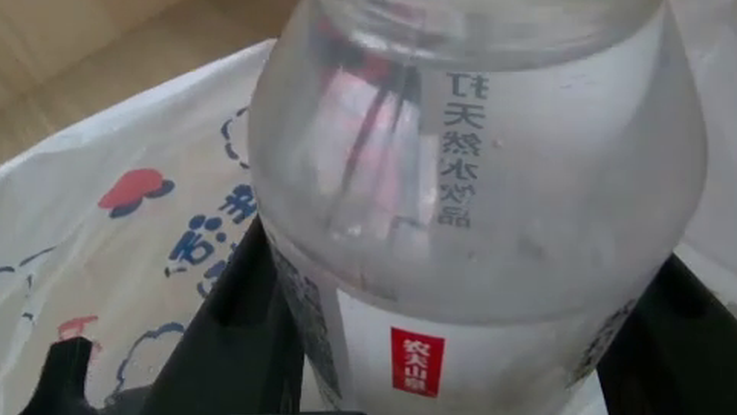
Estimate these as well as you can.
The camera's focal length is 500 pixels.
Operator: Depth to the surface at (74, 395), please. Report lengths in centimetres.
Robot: roughly 12.8 centimetres
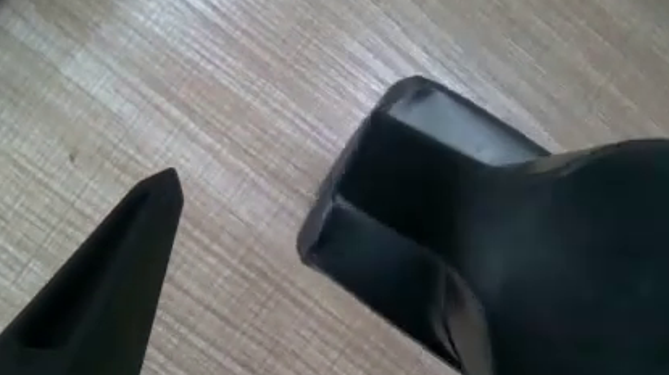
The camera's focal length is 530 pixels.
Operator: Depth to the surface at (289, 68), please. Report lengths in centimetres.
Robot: roughly 19.3 centimetres
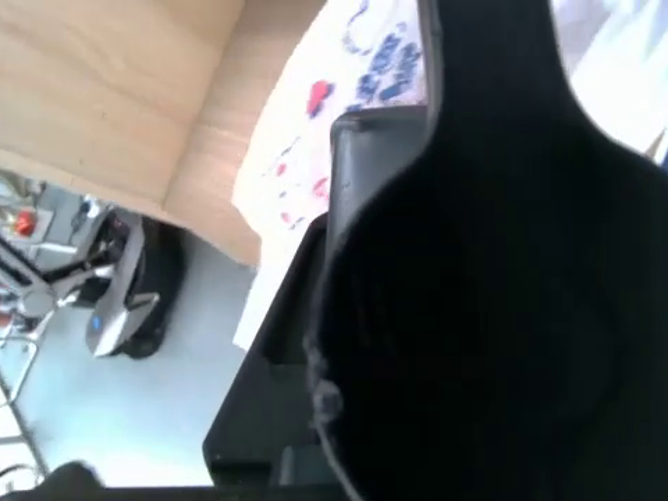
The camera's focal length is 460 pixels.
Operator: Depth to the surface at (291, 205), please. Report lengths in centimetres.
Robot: roughly 35.3 centimetres
